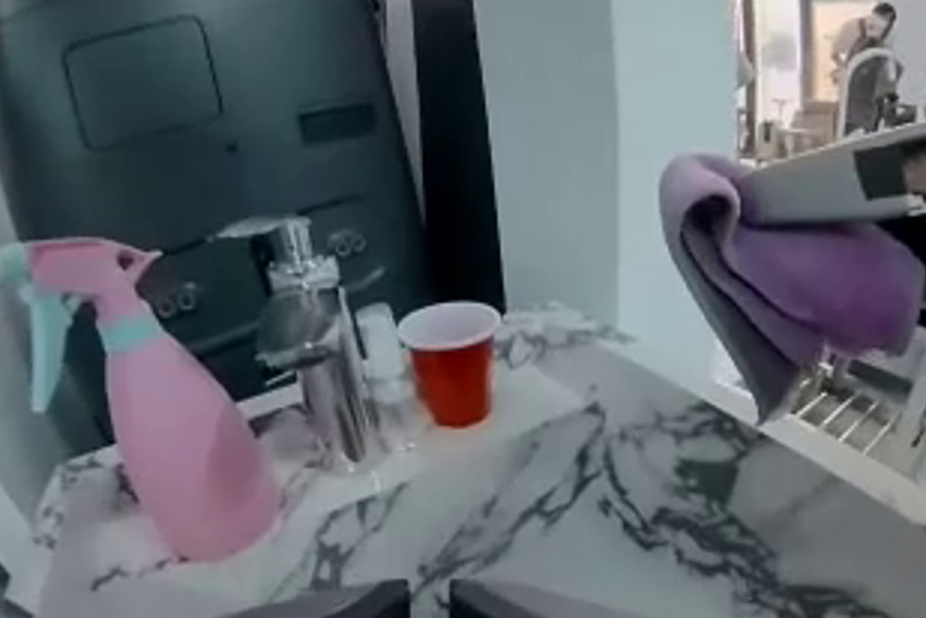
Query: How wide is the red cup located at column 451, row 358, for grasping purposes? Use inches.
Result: Somewhere near 2.2 inches.
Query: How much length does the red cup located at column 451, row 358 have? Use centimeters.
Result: Around 9.2 centimeters, longest side.
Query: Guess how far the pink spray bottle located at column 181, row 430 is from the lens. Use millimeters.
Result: The depth is 222 millimeters.
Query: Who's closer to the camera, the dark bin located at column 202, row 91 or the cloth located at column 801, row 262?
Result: It's the cloth.
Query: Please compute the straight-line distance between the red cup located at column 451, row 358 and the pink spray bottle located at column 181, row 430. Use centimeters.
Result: approx 17.1 centimeters
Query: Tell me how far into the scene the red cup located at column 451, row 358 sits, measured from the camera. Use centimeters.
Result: Roughly 30.2 centimeters from the viewpoint.
